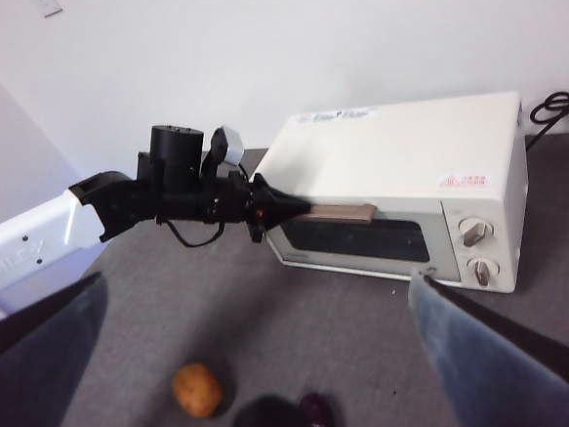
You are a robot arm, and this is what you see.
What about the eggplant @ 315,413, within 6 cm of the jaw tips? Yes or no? yes
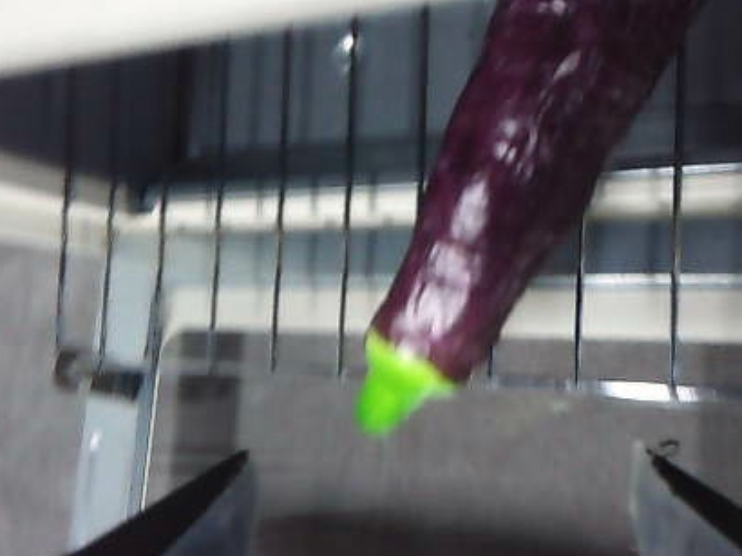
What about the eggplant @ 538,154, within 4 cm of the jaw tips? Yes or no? no
